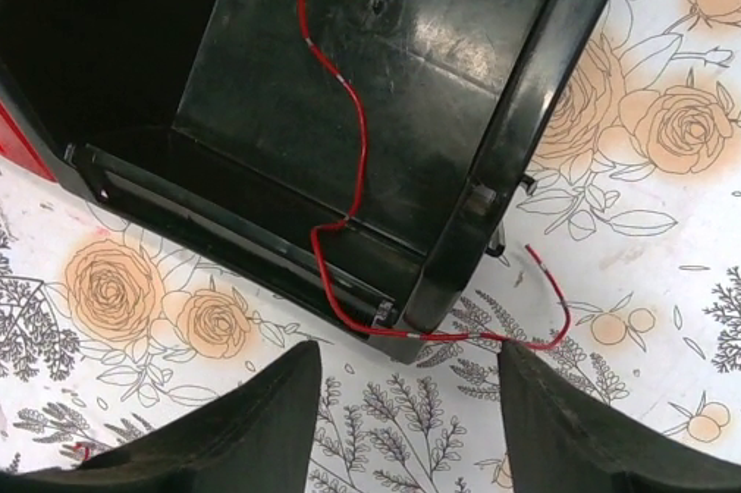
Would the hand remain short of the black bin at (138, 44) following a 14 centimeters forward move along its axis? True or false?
false
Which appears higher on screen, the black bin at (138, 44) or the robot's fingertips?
The black bin at (138, 44) is higher in the frame.
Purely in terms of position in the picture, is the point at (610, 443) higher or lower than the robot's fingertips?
In the picture, the point at (610, 443) appears lower than the robot's fingertips.
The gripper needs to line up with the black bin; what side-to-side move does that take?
Close to 7.5 centimeters to the left.
